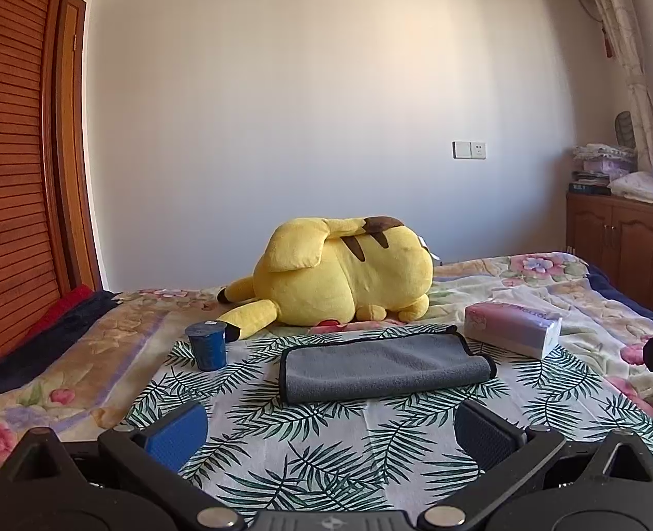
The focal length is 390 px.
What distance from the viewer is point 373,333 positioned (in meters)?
0.678

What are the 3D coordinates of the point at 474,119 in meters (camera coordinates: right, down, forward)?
(0.719, -0.740, 1.714)

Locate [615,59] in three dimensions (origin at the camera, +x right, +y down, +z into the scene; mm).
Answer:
(1609, -1253, 1492)

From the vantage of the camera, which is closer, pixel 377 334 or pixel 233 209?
pixel 377 334

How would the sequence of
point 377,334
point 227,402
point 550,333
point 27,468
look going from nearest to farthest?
point 27,468 < point 227,402 < point 550,333 < point 377,334

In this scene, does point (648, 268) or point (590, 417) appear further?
point (648, 268)

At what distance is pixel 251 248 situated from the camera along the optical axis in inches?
72.21

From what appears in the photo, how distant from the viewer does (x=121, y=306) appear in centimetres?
86.7

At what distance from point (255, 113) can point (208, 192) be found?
435mm

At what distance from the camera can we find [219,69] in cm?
164.3

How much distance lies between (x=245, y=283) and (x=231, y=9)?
4.957 ft

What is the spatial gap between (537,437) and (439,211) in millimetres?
1822

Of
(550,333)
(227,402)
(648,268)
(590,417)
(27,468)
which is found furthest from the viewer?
(648,268)

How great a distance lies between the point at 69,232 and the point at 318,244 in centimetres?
64.7

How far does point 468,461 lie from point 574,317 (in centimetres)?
56.5

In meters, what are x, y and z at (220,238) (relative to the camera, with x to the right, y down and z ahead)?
(-0.513, -0.137, 1.819)

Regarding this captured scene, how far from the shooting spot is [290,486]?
31.9 centimetres

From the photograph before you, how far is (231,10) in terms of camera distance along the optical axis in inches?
62.04

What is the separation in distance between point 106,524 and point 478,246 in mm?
1975

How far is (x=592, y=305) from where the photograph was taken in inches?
30.37

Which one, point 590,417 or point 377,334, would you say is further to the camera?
point 377,334

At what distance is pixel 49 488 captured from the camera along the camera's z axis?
2.08 inches

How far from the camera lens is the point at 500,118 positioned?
5.610ft
